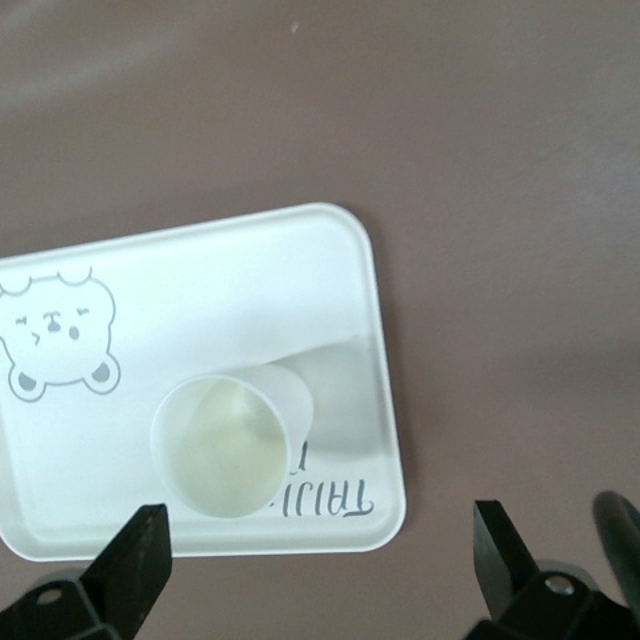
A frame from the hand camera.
Query: When the gripper slides sideways to push the cup at (228, 430), which side of the gripper leads, left or right, from the camera's view?
Result: left
Query: Seen through the front of a slide of this image, which side holds the tray at (158, 310), left or right?
Result: left
Query: Which half of the frame is the better place to drop a tool that must not touch the part of the tray at (158, 310), left or right?
Result: right
